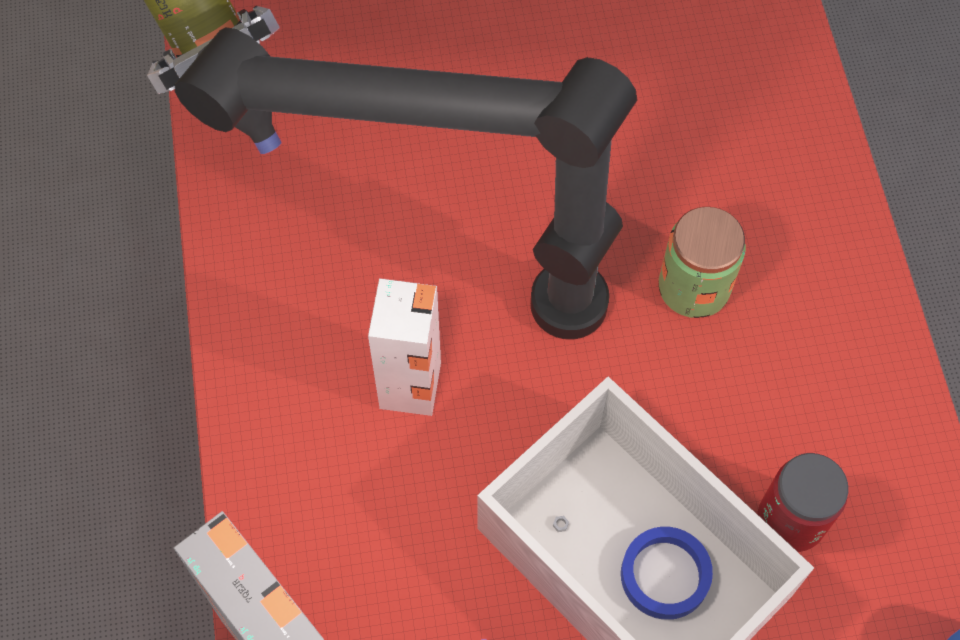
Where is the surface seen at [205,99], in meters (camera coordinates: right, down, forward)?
(-0.275, -0.221, 1.442)

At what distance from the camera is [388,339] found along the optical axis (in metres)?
1.522

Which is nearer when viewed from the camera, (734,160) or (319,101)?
(319,101)

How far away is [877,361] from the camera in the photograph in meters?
1.738

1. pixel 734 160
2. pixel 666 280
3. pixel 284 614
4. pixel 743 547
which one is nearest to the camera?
pixel 284 614

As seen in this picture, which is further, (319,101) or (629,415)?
(629,415)

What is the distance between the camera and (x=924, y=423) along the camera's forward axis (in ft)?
5.590

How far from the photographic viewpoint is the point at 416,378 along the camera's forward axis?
1608 mm

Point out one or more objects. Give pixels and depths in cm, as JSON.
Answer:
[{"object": "box", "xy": [405, 346], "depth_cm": 153.3}]

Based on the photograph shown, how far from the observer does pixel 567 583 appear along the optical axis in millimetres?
1497

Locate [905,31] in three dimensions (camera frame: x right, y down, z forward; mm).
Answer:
(887, -601, 3002)

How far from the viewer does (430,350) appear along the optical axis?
1.571m

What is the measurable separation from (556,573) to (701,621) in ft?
0.672

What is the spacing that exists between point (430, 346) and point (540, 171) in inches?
15.10

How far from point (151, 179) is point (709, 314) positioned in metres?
1.456

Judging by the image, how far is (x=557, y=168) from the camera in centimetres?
146.6

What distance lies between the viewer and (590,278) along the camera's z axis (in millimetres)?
1655

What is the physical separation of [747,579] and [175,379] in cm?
136.3
